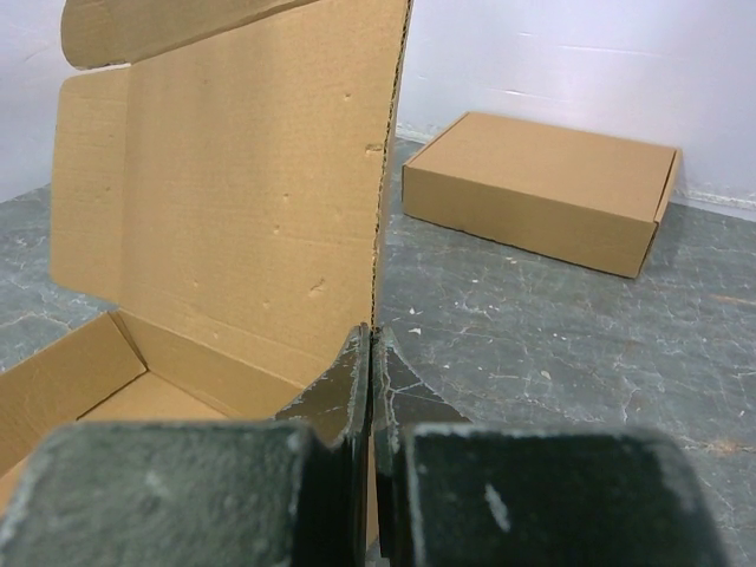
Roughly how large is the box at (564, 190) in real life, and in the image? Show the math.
Actual span ≈ 25.5 cm
Opposite edges: (417, 154), (661, 215)
Span in pixels = sqrt((661 - 417)^2 + (215 - 154)^2) = 252 px
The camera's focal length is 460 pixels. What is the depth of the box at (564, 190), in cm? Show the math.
Distance = focal length * actual span / span in pixels = 460 * 25.5 / 252 = 46.5 cm
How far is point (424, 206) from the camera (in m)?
0.52
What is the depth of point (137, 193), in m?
0.28
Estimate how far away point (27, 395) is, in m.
0.31
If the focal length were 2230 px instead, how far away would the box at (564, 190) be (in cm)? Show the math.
Distance = focal length * actual span / span in pixels = 2230 * 25.5 / 252 = 225.7 cm
